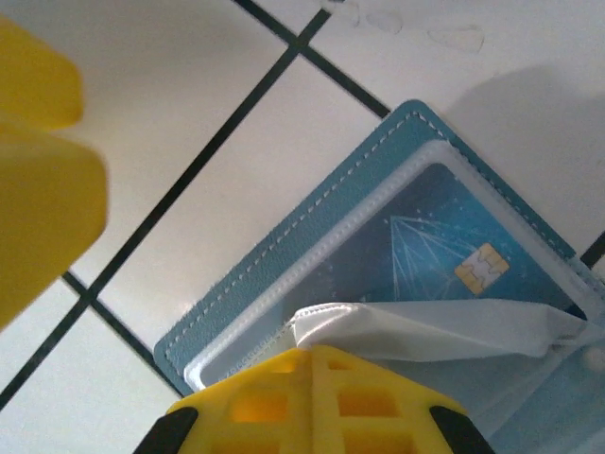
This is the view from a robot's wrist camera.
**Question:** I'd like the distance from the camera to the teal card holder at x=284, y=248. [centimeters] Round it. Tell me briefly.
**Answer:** About 10 cm from the camera.

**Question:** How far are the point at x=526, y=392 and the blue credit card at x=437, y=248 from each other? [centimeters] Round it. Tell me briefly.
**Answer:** I'd say 4 cm.

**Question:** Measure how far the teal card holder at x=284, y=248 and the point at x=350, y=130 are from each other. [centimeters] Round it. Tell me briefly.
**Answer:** I'd say 4 cm.

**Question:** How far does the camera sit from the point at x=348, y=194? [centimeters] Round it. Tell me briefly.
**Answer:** 10 cm or so.

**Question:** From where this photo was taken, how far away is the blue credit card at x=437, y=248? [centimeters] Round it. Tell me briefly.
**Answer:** 10 cm or so.

